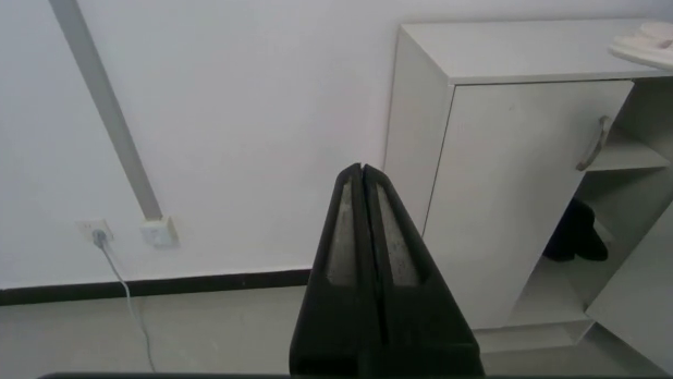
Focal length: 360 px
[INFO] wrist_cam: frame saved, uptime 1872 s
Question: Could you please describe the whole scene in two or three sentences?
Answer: A black gripper points into a room with a pale wall, a light floor and a dark skirting strip. On the right stands a white cabinet with a curved door handle and open compartments, one of which holds something dark. On the left, a white cable is plugged into a wall socket beside a grey vertical strip.

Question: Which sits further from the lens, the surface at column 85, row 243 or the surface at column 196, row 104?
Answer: The surface at column 85, row 243

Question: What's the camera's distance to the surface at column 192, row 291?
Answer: 1.188 m

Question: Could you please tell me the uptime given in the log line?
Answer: The uptime in the log line is 1872 s.

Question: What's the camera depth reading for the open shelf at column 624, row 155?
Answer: 0.793 m

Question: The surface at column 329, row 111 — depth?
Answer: 0.850 m

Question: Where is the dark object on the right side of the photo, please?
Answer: Inside the cabinet's lower compartment

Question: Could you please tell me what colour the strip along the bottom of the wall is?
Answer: Black

